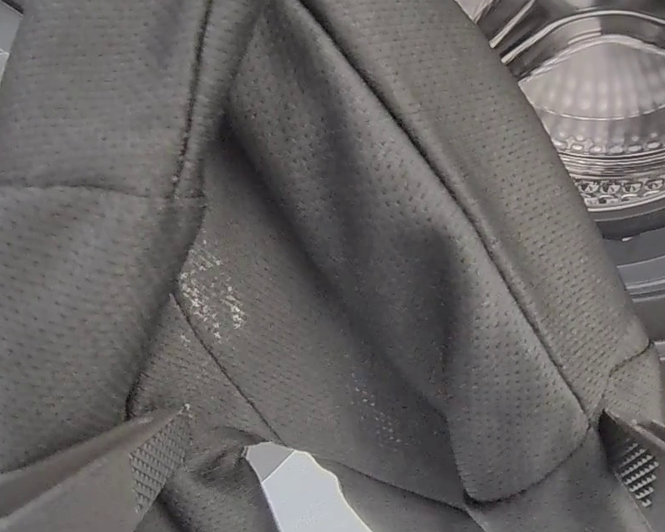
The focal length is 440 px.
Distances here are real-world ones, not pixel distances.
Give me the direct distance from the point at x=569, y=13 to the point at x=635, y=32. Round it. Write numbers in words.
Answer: Eight centimetres
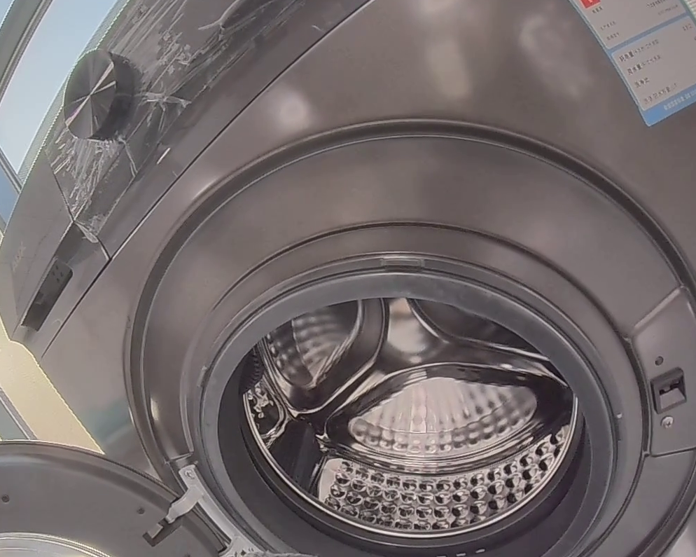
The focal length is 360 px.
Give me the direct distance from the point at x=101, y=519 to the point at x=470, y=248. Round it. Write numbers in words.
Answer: Thirty-five centimetres
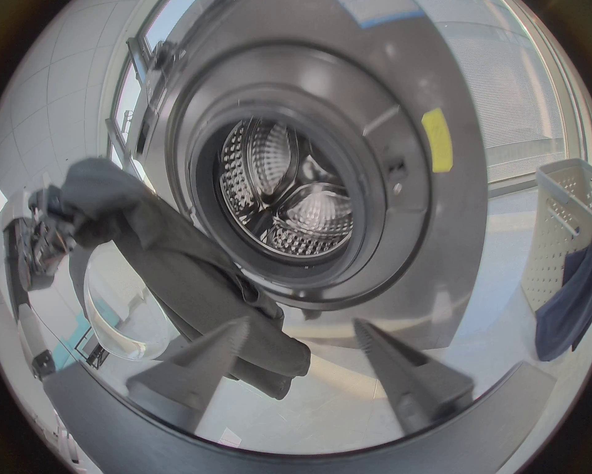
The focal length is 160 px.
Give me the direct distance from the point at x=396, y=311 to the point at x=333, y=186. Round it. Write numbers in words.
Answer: Thirty-six centimetres
